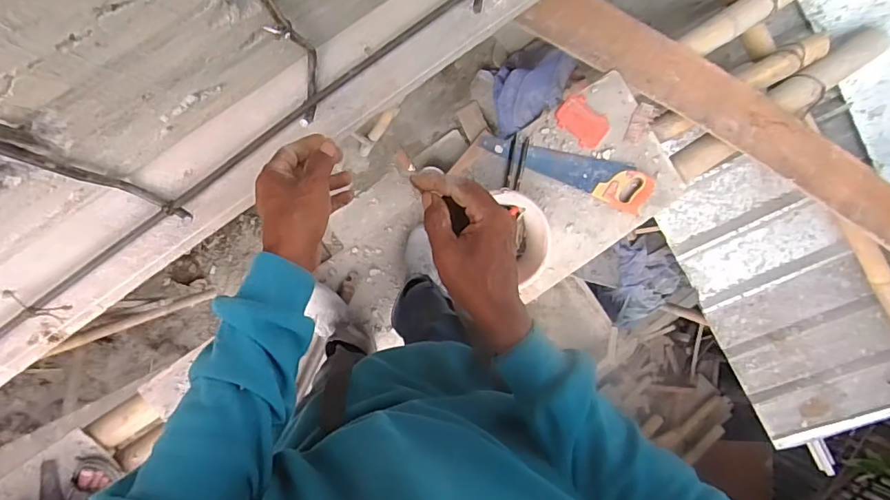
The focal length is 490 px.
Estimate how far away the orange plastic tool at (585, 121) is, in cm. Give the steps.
Edges: (562, 103), (603, 140)
Actual size parallel to the image plane: about 15.1 cm
Apparent size = sqrt((603 - 562)^2 + (140 - 103)^2) = 55 px
Depth = focal length * actual size / apparent size = 490 * 15.1 / 55 = 134.5 cm
